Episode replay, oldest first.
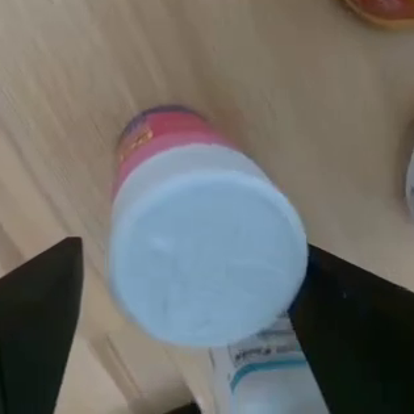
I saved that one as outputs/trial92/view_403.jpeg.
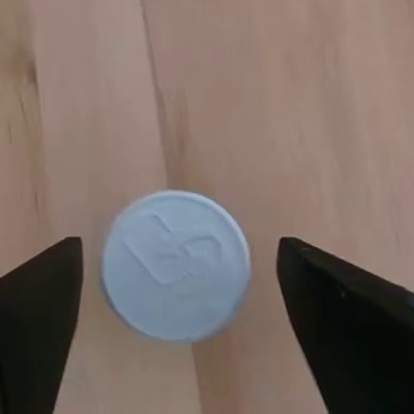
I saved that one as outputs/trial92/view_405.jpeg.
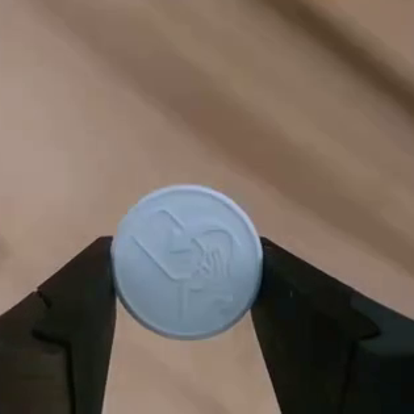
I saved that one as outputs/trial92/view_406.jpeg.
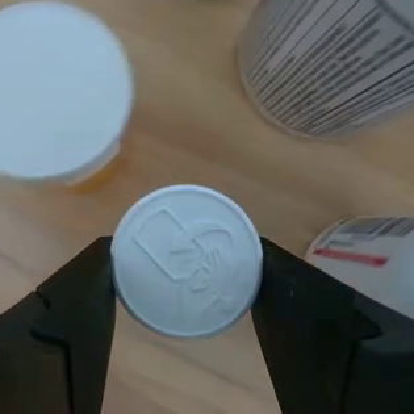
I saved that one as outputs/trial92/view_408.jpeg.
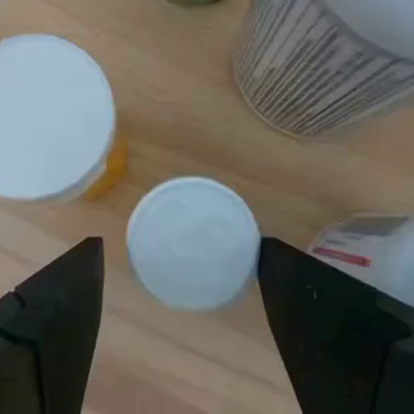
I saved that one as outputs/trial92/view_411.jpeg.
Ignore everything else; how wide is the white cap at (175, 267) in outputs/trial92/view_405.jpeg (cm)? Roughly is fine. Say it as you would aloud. Three centimetres.
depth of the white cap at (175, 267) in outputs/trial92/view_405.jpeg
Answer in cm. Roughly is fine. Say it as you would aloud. Nine centimetres.
